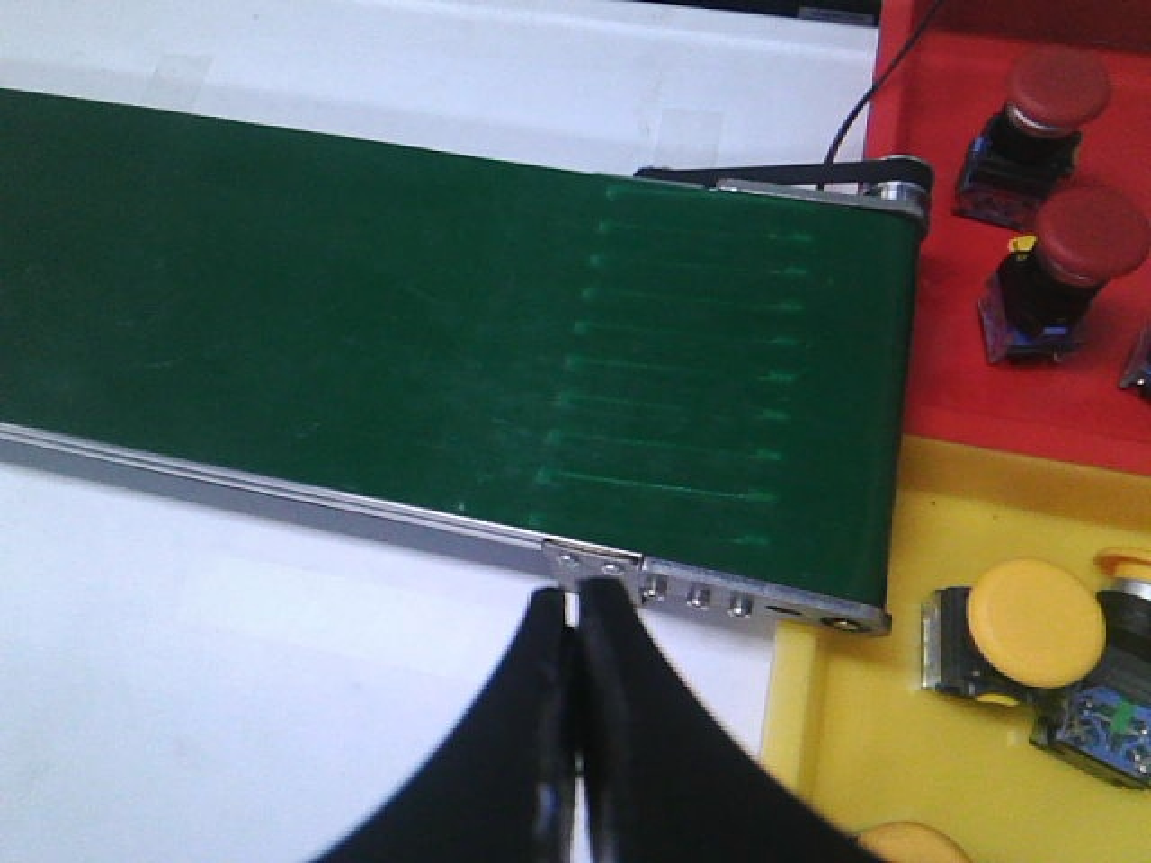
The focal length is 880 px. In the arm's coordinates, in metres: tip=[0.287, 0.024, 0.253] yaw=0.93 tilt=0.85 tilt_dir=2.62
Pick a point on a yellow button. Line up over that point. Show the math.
Yellow button: at (1036, 624)
Spot straight below the gripper: (674, 792)
Gap right in the image ≈ 0.112 m
Gap up in the image ≈ 0.036 m
Image right, in the arm's axes = (cos(yaw), sin(yaw)) = (cos(0.93), sin(0.93)) = (0.598, 0.802)
Image up, in the arm's axes = (-sin(yaw), cos(yaw)) = (-0.802, 0.598)
Move = gap right * image right + gap up * image up = 0.112 * (0.598, 0.802) + 0.036 * (-0.802, 0.598) = (0.038, 0.111) m
Goal = tip + move = (0.287, 0.024) + (0.038, 0.111) = (0.325, 0.135) m
Distance to move = sqrt(0.038^2 + 0.111^2) = 0.117 m
Already lined up (within 0.02 m)? 0.117 >= 0.02, so no
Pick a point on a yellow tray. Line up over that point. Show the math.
Yellow tray: at (876, 750)
Spot straight below the gripper: (674, 792)
Gap right in the image ≈ 0.073 m
Gap up in the image ≈ 0.012 m
Image right, in the arm's axes = (cos(yaw), sin(yaw)) = (cos(0.93), sin(0.93)) = (0.598, 0.802)
Image up, in the arm's axes = (-sin(yaw), cos(yaw)) = (-0.802, 0.598)
Move = gap right * image right + gap up * image up = 0.073 * (0.598, 0.802) + 0.012 * (-0.802, 0.598) = (0.034, 0.066) m
Goal = tip + move = (0.287, 0.024) + (0.034, 0.066) = (0.321, 0.090) m
Distance to move = sqrt(0.034^2 + 0.066^2) = 0.074 m
Already lined up (within 0.02 m)? 0.074 >= 0.02, so no
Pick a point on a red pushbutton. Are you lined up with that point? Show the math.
Red pushbutton: at (1056, 85)
Spot straight below the gripper: (674, 792)
Gap right in the image ≈ 0.164 m
Gap up in the image ≈ 0.232 m
Image right, in the arm's axes = (cos(yaw), sin(yaw)) = (cos(0.93), sin(0.93)) = (0.598, 0.802)
Image up, in the arm's axes = (-sin(yaw), cos(yaw)) = (-0.802, 0.598)
Move = gap right * image right + gap up * image up = 0.164 * (0.598, 0.802) + 0.232 * (-0.802, 0.598) = (-0.088, 0.270) m
Goal = tip + move = (0.287, 0.024) + (-0.088, 0.270) = (0.199, 0.294) m
Distance to move = sqrt((-0.088)^2 + 0.270^2) = 0.284 m
Lined up (within 0.02 m)? 0.284 >= 0.02, so no
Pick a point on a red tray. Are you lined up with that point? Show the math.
Red tray: at (1069, 412)
Spot straight below the gripper: (674, 792)
Gap right in the image ≈ 0.172 m
Gap up in the image ≈ 0.138 m
Image right, in the arm's axes = (cos(yaw), sin(yaw)) = (cos(0.93), sin(0.93)) = (0.598, 0.802)
Image up, in the arm's axes = (-sin(yaw), cos(yaw)) = (-0.802, 0.598)
Move = gap right * image right + gap up * image up = 0.172 * (0.598, 0.802) + 0.138 * (-0.802, 0.598) = (-0.008, 0.220) m
Goal = tip + move = (0.287, 0.024) + (-0.008, 0.220) = (0.279, 0.244) m
Distance to move = sqrt((-0.008)^2 + 0.220^2) = 0.220 m
Lined up (within 0.02 m)? 0.220 >= 0.02, so no
